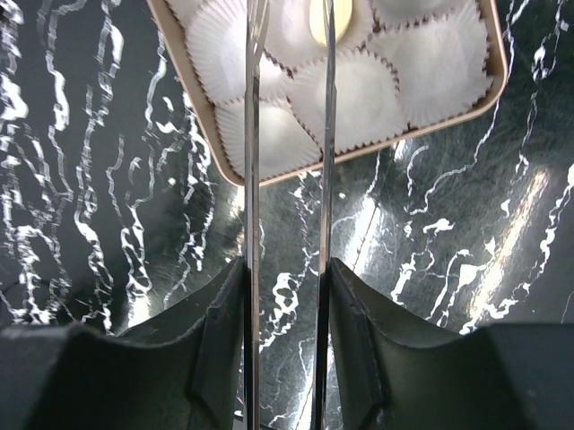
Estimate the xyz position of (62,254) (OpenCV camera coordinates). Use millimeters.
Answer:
(-250, 40, 382)

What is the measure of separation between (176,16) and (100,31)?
0.094 m

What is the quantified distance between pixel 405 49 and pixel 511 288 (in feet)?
0.675

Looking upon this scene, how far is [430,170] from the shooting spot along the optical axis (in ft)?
0.877

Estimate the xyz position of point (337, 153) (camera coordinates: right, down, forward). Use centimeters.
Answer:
(3.3, -4.5, 24.4)

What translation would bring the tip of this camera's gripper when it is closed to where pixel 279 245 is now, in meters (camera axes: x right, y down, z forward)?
(-0.008, 0.004, 0.168)

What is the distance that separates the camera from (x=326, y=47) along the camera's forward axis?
0.225m

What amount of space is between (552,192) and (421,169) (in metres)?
0.093

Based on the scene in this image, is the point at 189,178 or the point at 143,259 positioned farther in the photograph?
the point at 143,259

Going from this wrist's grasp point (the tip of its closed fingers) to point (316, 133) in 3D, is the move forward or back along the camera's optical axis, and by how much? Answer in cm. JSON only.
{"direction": "forward", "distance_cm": 9.6}

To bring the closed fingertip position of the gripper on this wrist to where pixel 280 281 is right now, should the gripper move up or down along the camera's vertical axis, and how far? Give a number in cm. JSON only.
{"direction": "down", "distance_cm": 4.0}

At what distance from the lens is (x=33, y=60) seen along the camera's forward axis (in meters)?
0.311

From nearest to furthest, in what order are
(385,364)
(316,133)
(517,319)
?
(385,364), (316,133), (517,319)

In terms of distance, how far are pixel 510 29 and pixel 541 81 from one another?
0.134 ft

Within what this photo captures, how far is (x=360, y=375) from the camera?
79 millimetres

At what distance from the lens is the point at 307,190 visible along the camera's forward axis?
294 millimetres

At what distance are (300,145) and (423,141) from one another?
93 mm

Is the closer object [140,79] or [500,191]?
[500,191]

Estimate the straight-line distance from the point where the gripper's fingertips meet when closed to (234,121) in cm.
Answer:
15.1

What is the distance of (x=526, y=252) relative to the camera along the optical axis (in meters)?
0.271

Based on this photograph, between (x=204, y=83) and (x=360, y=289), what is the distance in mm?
207

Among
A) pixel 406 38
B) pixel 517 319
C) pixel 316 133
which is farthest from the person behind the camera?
pixel 517 319

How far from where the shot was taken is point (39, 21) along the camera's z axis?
29.8 cm

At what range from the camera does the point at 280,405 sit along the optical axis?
384 mm

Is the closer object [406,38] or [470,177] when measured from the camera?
[406,38]

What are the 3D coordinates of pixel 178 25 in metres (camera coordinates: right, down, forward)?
(-0.078, -0.134, 0.241)

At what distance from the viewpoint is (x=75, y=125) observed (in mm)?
324
